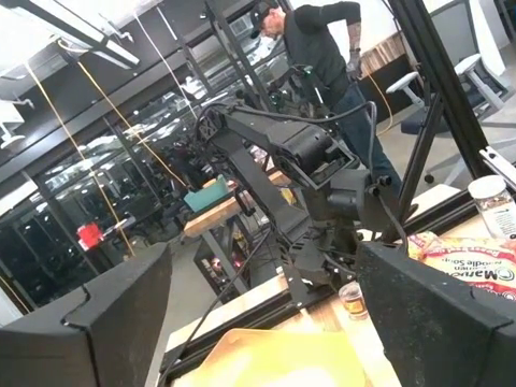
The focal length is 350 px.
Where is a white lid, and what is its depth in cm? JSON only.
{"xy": [487, 186], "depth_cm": 51.7}
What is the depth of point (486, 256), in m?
0.47
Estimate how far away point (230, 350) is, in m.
0.62
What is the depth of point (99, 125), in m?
4.27
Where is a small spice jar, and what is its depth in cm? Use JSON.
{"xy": [350, 291], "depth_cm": 57.1}
